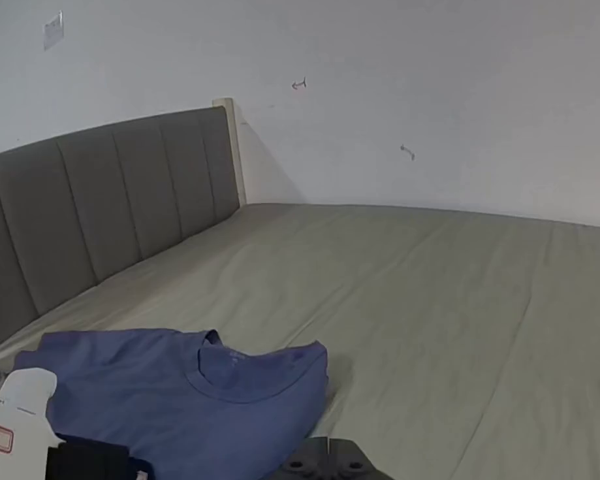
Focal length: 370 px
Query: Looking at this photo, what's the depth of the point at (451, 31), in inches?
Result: about 34.5 in
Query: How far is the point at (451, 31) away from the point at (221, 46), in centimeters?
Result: about 75.1 cm
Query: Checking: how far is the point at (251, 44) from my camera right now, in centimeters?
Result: about 113.7 cm
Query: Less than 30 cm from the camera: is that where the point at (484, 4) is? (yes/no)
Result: no
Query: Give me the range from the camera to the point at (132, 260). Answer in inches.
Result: about 34.9 in
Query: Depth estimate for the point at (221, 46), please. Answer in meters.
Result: about 1.182 m
